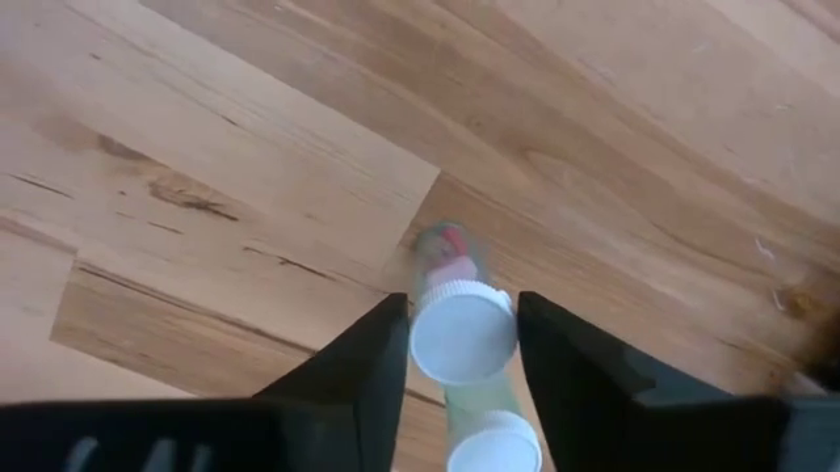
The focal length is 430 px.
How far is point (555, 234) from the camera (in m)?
0.16
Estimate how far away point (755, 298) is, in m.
0.17
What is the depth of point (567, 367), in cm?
7.5
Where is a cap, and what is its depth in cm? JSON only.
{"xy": [462, 340], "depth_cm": 10.0}
